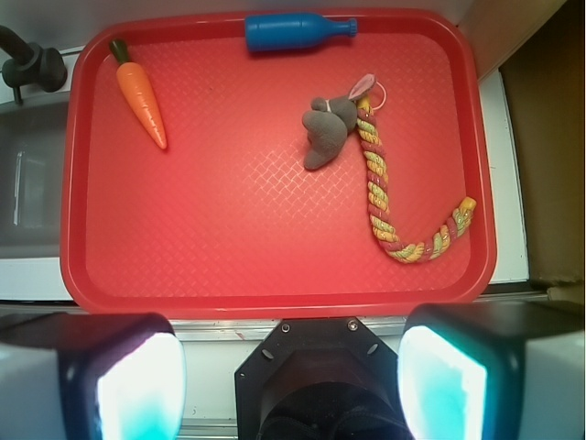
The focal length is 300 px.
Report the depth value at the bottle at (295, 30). Somewhere near 284 millimetres.
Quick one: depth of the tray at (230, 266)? Maybe 286 millimetres.
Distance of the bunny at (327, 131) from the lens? Looks like 253 millimetres.
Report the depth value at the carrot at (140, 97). Approximately 286 millimetres.
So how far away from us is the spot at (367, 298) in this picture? Somewhere near 275 millimetres.
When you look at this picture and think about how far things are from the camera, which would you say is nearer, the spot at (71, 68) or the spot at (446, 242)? The spot at (446, 242) is in front.
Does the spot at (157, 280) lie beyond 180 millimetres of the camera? Yes.
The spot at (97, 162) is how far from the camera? The spot at (97, 162) sits about 301 millimetres away.
